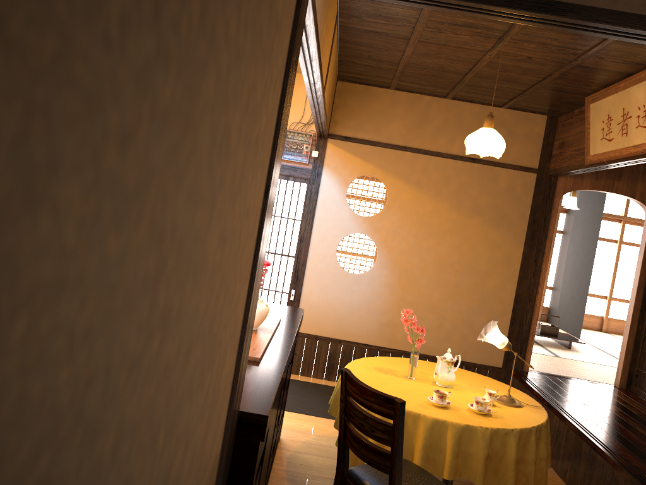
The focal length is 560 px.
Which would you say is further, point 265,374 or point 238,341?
point 265,374

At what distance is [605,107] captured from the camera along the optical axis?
4.40 metres

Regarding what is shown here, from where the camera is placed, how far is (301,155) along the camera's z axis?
224 inches

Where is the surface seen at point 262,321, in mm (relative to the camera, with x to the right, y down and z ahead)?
(-334, 526, 3104)

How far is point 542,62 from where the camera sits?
4.10 metres

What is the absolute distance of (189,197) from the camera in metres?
0.88

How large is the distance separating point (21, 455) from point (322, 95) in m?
3.31

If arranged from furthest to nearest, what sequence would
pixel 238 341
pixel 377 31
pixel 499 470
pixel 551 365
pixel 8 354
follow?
pixel 551 365
pixel 377 31
pixel 499 470
pixel 238 341
pixel 8 354

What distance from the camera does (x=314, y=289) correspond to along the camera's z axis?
573 centimetres

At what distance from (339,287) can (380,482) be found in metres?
3.11

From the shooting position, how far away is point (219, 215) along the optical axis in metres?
1.13

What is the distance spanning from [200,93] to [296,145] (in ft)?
16.0

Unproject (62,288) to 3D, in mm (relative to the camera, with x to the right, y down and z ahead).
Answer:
(-234, 56, 503)

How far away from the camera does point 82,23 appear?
0.46 meters

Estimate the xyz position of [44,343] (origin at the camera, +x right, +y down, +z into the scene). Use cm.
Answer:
(-24, 10, 49)

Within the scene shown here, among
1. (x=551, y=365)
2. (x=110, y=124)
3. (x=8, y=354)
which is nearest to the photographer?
(x=8, y=354)

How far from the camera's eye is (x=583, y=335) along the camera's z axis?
29.8ft

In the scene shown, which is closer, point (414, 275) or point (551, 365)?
point (414, 275)

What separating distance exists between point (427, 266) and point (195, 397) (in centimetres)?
469

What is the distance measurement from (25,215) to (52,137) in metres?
0.07

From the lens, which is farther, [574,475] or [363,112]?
[363,112]

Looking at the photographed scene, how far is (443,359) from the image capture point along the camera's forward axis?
3693 millimetres

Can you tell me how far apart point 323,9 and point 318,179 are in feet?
10.1
